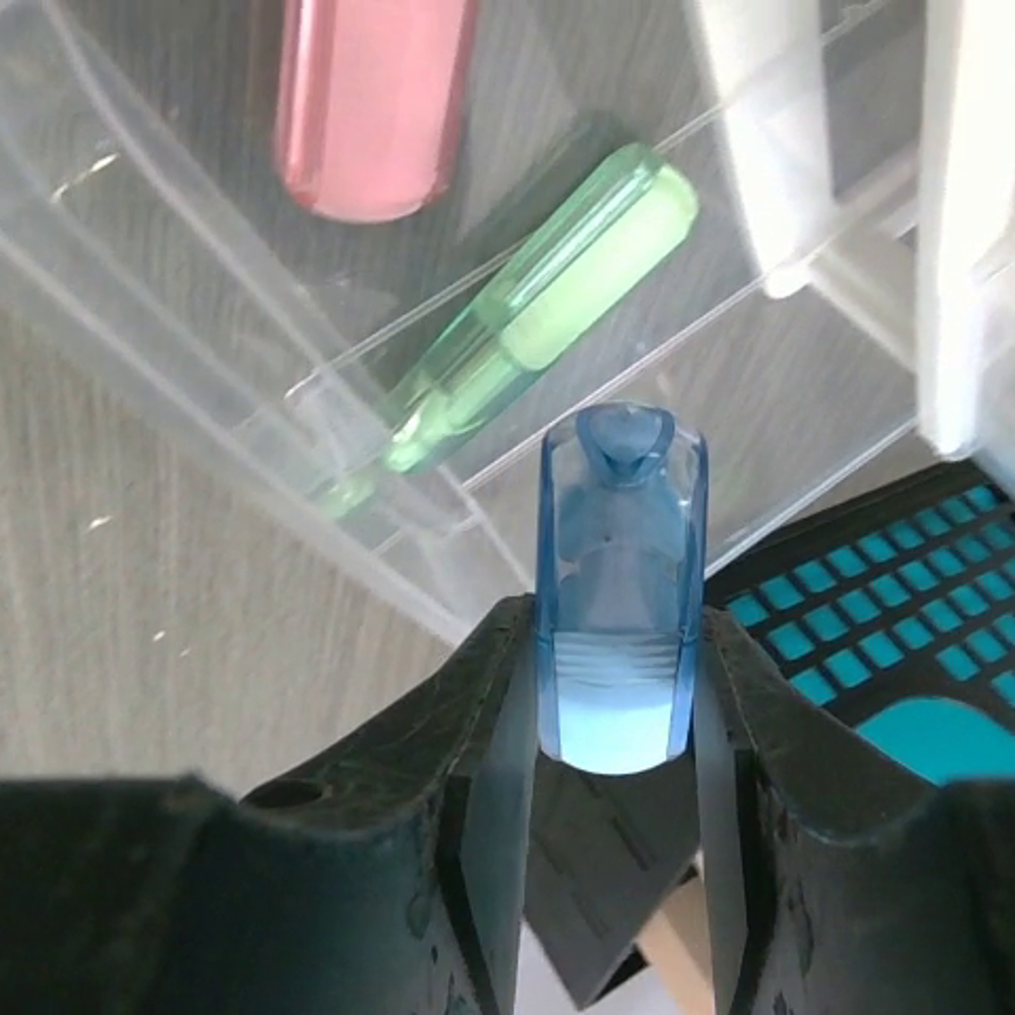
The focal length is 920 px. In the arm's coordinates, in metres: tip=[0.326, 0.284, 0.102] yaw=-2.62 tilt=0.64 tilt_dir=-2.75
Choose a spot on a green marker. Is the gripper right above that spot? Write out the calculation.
Green marker: at (624, 216)
Going straight down, the gripper lands at: (377, 319)
Gap right in the image ~ 0.046 m
Gap up in the image ~ 0.020 m
Image right, in the arm's axes = (cos(yaw), sin(yaw)) = (cos(-2.62), sin(-2.62)) = (-0.867, -0.498)
Image up, in the arm's axes = (-sin(yaw), cos(yaw)) = (0.498, -0.867)
Move = gap right * image right + gap up * image up = 0.046 * (-0.867, -0.498) + 0.020 * (0.498, -0.867) = (-0.030, -0.040) m
New position = tip + move = (0.326, 0.284) + (-0.030, -0.040) = (0.296, 0.244) m
Distance to move = sqrt((-0.030)**2 + (-0.040)**2) = 0.050 m
Lined up (within 0.02 m)? 0.050 >= 0.02, so no
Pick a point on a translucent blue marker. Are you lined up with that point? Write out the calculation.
Translucent blue marker: at (624, 466)
Going straight down, the gripper lands at: (377, 319)
Gap right in the image ~ 0.002 m
Gap up in the image ~ 0.039 m, ignoring height (the point only appears below the landing spot because of the viewpoint)
Image right, in the arm's axes = (cos(yaw), sin(yaw)) = (cos(-2.62), sin(-2.62)) = (-0.867, -0.498)
Image up, in the arm's axes = (-sin(yaw), cos(yaw)) = (0.498, -0.867)
Move = gap right * image right + gap up * image up = 0.002 * (-0.867, -0.498) + 0.039 * (0.498, -0.867) = (0.018, -0.035) m
New position = tip + move = (0.326, 0.284) + (0.018, -0.035) = (0.344, 0.249) m
Distance to move = sqrt(0.018**2 + (-0.035)**2) = 0.039 m
Lined up (within 0.02 m)? 0.039 >= 0.02, so no
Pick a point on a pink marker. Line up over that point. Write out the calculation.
Pink marker: at (375, 51)
Going straight down, the gripper lands at: (377, 319)
Gap right in the image ~ 0.003 m
Gap up in the image ~ 0.066 m
Image right, in the arm's axes = (cos(yaw), sin(yaw)) = (cos(-2.62), sin(-2.62)) = (-0.867, -0.498)
Image up, in the arm's axes = (-sin(yaw), cos(yaw)) = (0.498, -0.867)
Move = gap right * image right + gap up * image up = 0.003 * (-0.867, -0.498) + 0.066 * (0.498, -0.867) = (0.030, -0.059) m
New position = tip + move = (0.326, 0.284) + (0.030, -0.059) = (0.356, 0.225) m
Distance to move = sqrt(0.030**2 + (-0.059)**2) = 0.066 m
Already lined up (within 0.02 m)? 0.066 >= 0.02, so no
